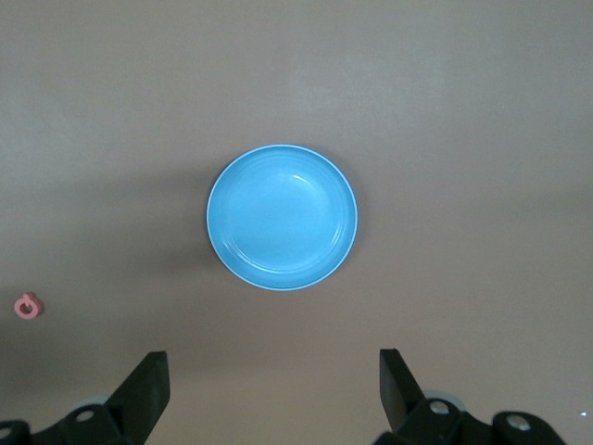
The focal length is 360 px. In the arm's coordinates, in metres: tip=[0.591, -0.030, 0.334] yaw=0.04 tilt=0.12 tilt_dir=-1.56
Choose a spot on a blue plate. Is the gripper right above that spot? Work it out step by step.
Blue plate: pixel (283, 215)
Going straight down, the gripper lands at: (288, 211)
Gap right in the image ≈ -0.008 m
Gap up in the image ≈ -0.007 m
Image right, in the arm's axes = (cos(yaw), sin(yaw)) = (cos(0.04), sin(0.04)) = (0.999, 0.040)
Image up, in the arm's axes = (-sin(yaw), cos(yaw)) = (-0.040, 0.999)
Move = gap right × image right + gap up × image up = -0.008 × (0.999, 0.040) + (-0.007) × (-0.040, 0.999) = (-0.008, -0.007) m
Target = tip + move = (0.591, -0.030) + (-0.008, -0.007) = (0.583, -0.037) m
Length of the move = √((-0.008)² + (-0.007)²) = 0.011 m
Lined up (within 0.02 m)? 0.011 < 0.02, so yes
